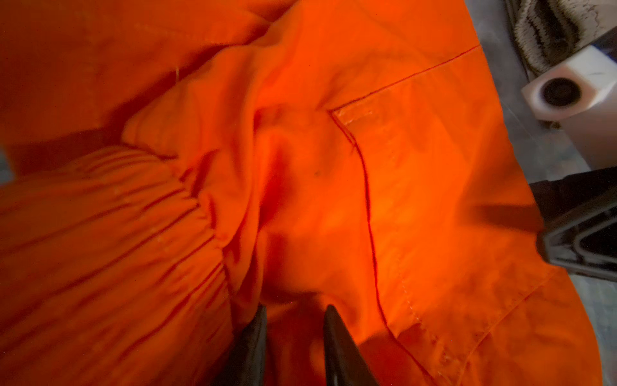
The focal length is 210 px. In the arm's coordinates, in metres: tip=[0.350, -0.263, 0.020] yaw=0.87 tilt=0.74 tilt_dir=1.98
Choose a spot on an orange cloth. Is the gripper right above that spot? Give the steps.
Orange cloth: at (316, 176)
Spot straight below the gripper: (293, 318)
Gap right in the picture ≈ 0.006 m
Gap up in the picture ≈ 0.059 m
Picture right, in the arm's axes = (cos(yaw), sin(yaw)) = (cos(0.87), sin(0.87)) = (0.645, 0.764)
Picture up, in the arm's axes = (-sin(yaw), cos(yaw)) = (-0.764, 0.645)
Move = gap right × picture right + gap up × picture up = 0.006 × (0.645, 0.764) + 0.059 × (-0.764, 0.645) = (-0.041, 0.043) m
Goal = tip + move = (0.350, -0.263) + (-0.041, 0.043) = (0.309, -0.220) m
Length of the move = √((-0.041)² + 0.043²) = 0.059 m
Lined up (within 0.02 m)? 0.059 ≥ 0.02, so no
